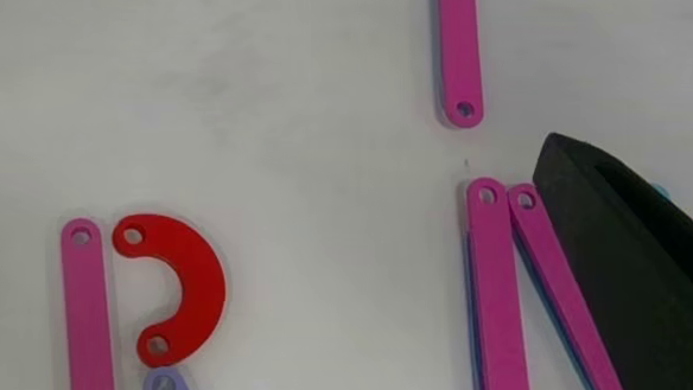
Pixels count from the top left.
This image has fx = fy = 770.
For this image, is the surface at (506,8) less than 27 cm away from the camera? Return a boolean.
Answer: False
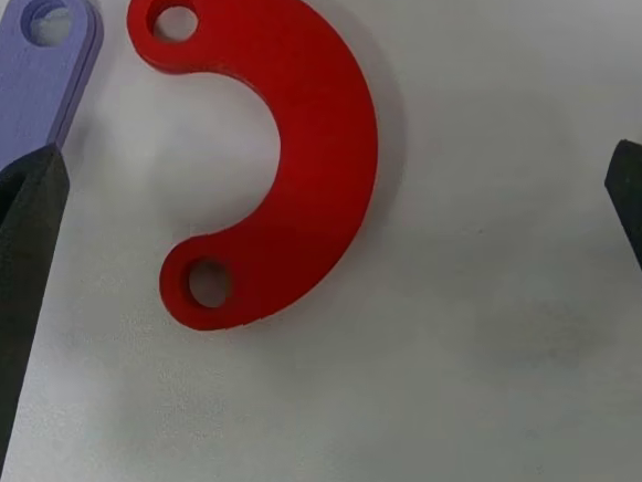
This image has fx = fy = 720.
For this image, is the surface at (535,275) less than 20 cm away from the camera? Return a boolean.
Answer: True
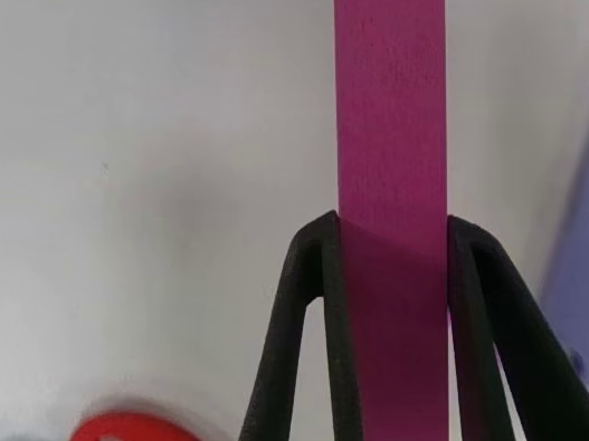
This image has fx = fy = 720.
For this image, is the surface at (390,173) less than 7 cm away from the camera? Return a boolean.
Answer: False
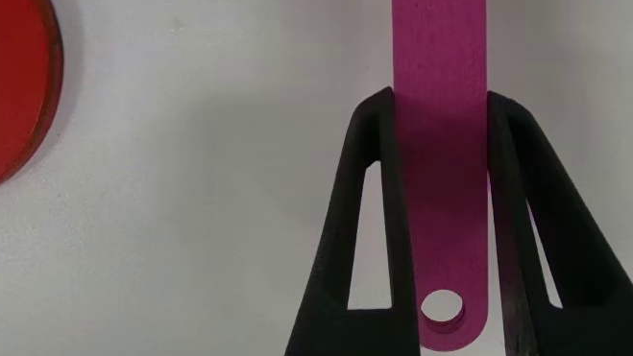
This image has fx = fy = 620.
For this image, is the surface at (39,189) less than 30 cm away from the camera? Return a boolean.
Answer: True
